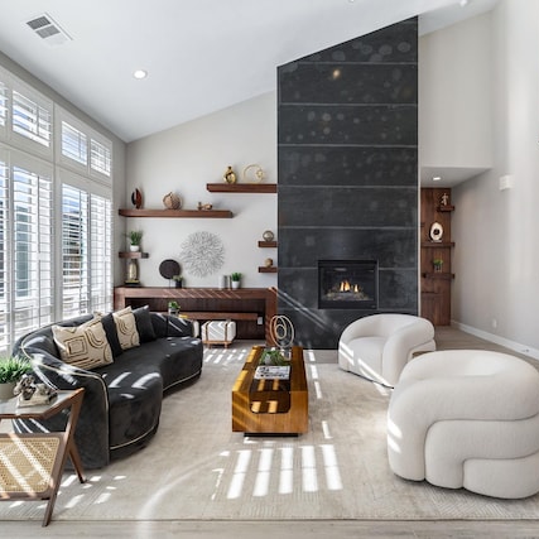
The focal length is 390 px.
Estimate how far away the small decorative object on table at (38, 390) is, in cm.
212.5
